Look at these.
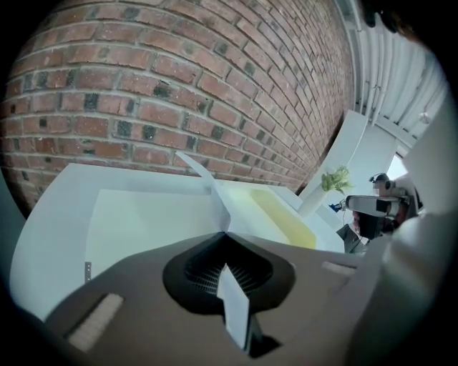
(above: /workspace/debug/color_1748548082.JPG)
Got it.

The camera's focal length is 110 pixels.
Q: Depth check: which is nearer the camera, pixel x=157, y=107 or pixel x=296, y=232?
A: That would be pixel x=157, y=107.
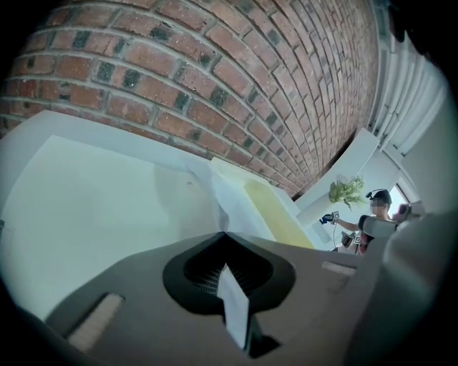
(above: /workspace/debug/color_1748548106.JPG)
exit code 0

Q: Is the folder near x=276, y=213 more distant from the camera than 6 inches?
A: Yes
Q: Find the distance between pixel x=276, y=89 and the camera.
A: Approximately 10 inches.
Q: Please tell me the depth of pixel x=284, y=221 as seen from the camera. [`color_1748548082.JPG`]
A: Estimated at 13 inches.
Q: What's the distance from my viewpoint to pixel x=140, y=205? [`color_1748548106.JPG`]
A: That's 5 inches.
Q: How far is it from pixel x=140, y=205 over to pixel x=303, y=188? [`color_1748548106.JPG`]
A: Approximately 60 inches.
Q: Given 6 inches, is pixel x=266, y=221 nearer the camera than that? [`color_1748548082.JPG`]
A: No
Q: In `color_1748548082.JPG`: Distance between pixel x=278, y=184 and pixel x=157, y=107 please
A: Just about 34 inches.
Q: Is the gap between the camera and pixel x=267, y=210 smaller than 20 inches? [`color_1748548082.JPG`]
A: Yes
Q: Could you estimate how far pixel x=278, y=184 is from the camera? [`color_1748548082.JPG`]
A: Close to 32 inches.
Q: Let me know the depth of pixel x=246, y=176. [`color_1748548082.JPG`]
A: 21 inches, roughly.
